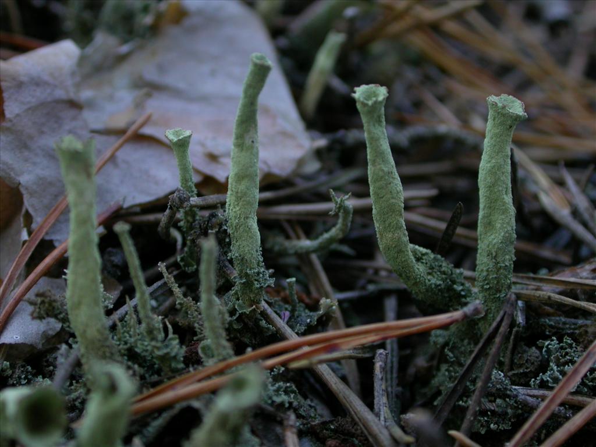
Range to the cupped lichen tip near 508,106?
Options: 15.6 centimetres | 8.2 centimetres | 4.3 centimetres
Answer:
8.2 centimetres
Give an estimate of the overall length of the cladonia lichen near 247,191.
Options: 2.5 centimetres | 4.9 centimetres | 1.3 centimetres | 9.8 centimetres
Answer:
2.5 centimetres
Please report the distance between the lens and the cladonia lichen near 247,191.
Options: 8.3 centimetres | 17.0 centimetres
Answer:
8.3 centimetres
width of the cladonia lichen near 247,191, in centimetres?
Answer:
0.3 centimetres.
